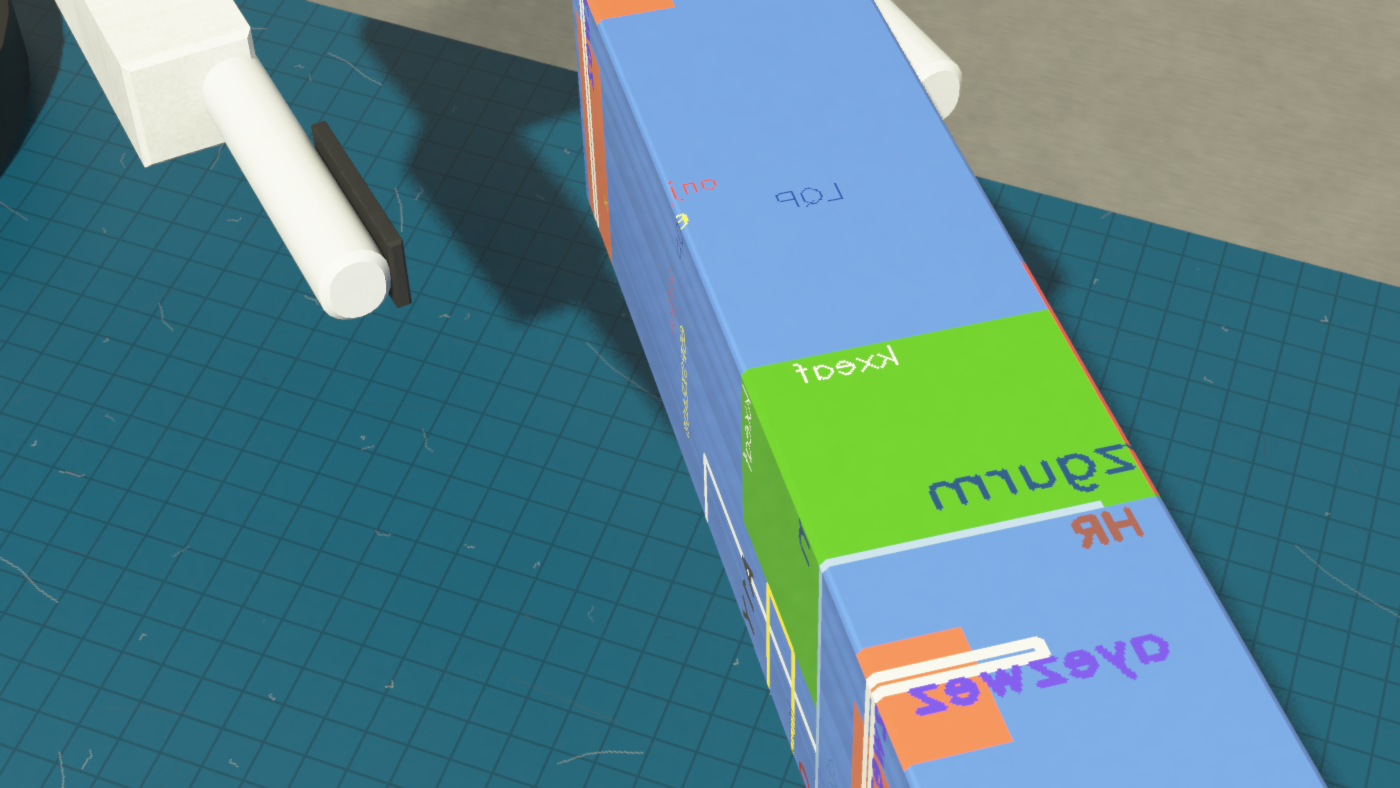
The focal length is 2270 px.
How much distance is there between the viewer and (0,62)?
0.606 meters

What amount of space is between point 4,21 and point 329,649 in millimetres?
206

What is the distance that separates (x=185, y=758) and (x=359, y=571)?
61 millimetres

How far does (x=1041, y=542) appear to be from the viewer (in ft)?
0.820

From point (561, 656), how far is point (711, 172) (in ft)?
0.817

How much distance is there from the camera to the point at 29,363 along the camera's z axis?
0.579 metres

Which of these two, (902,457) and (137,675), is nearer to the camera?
(902,457)

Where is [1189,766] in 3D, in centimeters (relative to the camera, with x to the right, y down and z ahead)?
(4.9, 3.7, 22.7)

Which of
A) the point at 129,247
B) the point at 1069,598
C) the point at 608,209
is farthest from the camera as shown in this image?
the point at 129,247

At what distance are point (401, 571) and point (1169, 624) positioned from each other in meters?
0.325

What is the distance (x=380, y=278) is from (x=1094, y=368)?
30.2 centimetres

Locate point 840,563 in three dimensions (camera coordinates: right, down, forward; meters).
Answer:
(0.015, 0.019, 0.248)

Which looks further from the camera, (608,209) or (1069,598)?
(608,209)

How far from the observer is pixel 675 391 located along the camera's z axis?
1.053 feet

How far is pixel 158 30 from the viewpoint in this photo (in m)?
0.350

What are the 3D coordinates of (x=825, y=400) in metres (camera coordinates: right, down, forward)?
(0.015, 0.001, 0.267)

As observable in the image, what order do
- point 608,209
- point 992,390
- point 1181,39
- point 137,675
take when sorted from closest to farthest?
point 992,390 → point 608,209 → point 137,675 → point 1181,39

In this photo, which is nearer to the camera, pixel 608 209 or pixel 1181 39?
pixel 608 209

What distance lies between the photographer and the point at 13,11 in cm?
62.5

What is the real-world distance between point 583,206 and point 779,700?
34.1 centimetres

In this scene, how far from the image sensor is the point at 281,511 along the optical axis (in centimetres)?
55.2

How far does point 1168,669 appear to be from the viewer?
0.236 m

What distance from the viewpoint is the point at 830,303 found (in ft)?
0.917
